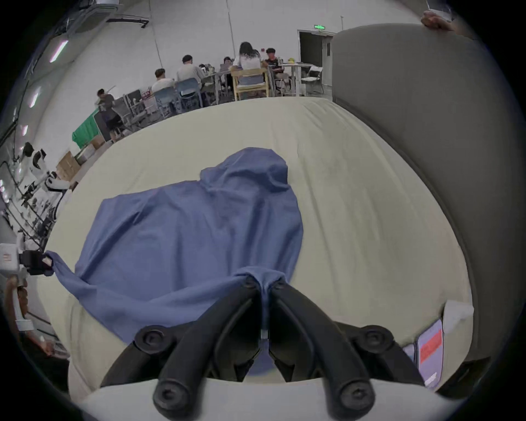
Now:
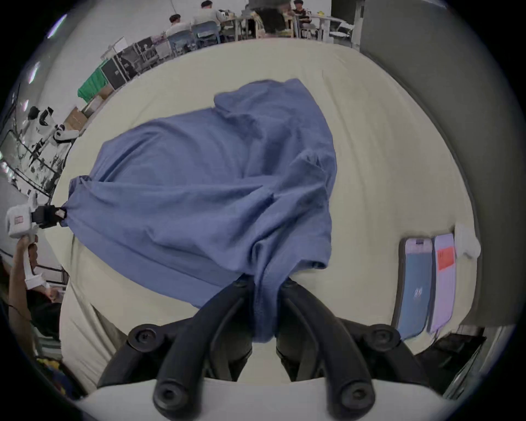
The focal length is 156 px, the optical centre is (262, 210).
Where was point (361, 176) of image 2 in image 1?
[339, 313]
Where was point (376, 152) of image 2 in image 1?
[359, 272]
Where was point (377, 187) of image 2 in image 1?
[357, 318]
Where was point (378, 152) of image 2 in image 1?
[361, 272]
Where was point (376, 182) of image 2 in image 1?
[356, 313]
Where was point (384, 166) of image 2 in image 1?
[368, 287]
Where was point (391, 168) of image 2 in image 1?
[376, 285]
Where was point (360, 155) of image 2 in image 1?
[340, 285]
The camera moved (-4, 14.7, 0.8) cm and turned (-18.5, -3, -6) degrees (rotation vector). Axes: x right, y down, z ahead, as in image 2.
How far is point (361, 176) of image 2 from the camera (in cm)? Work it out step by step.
In image 1: (339, 313)
Lens distortion: too large to triangulate
Depth by eye ≈ 20.0 cm
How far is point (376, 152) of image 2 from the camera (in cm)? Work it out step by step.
In image 1: (359, 272)
Lens distortion: too large to triangulate
Depth by eye ≈ 21.3 cm
